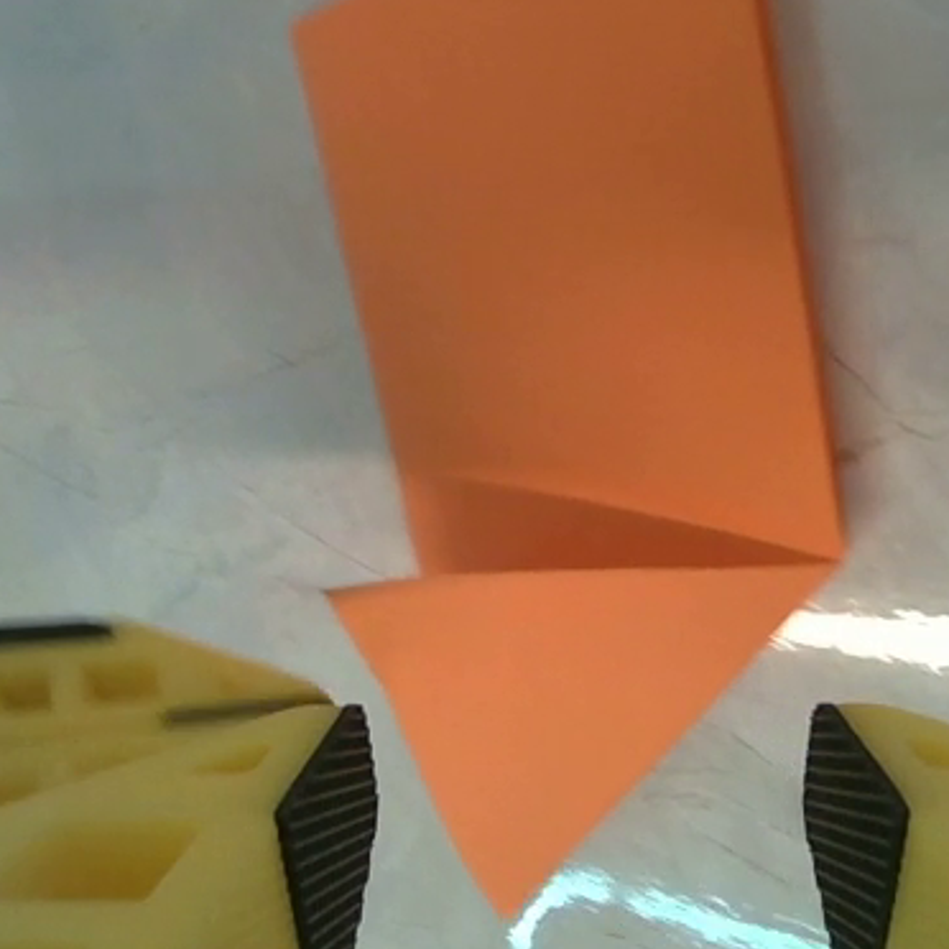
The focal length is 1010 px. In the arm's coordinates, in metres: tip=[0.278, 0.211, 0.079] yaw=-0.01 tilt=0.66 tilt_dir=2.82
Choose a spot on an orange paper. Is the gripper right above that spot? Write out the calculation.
Orange paper: at (547, 118)
Spot straight below the gripper: (866, 512)
Gap right in the picture ≈ -0.056 m
Gap up in the picture ≈ 0.055 m
Picture right, in the arm's axes = (cos(yaw), sin(yaw)) = (cos(-0.01), sin(-0.01)) = (1.000, -0.010)
Picture up, in the arm's axes = (-sin(yaw), cos(yaw)) = (0.010, 1.000)
Move = gap right * picture right + gap up * picture up = -0.056 * (1.000, -0.010) + 0.055 * (0.010, 1.000) = (-0.055, 0.056) m
New position = tip + move = (0.278, 0.211) + (-0.055, 0.056) = (0.223, 0.267) m
Length of the move = sqrt((-0.055)^2 + 0.056^2) = 0.078 m
Lined up (within 0.02 m)? 0.078 >= 0.02, so no
